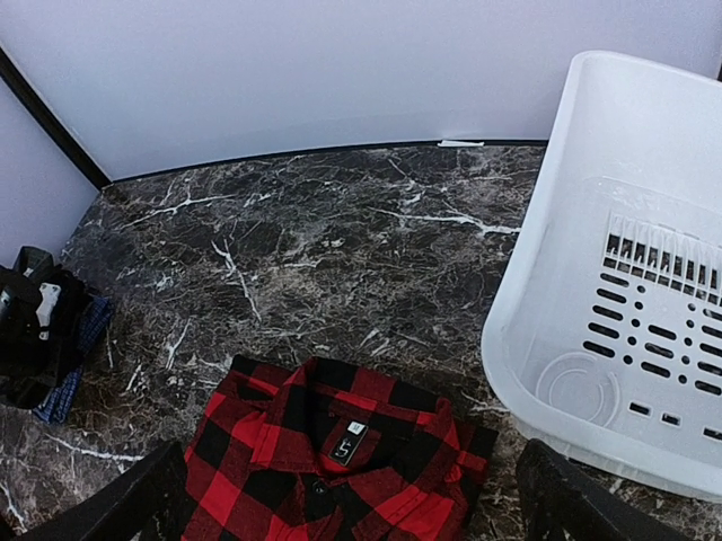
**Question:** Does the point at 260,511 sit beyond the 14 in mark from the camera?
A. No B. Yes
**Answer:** A. No

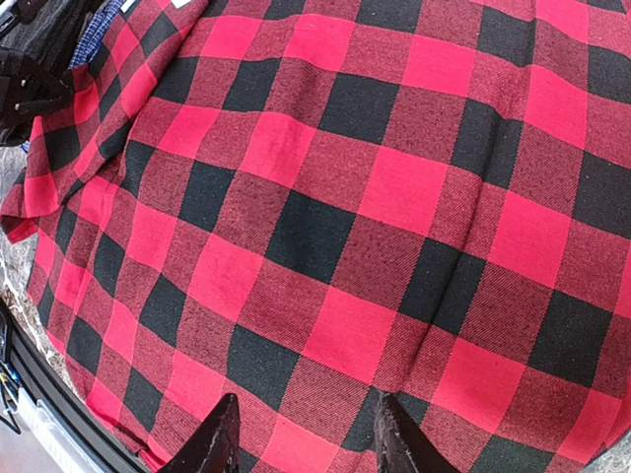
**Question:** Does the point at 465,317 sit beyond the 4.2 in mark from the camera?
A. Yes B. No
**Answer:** A. Yes

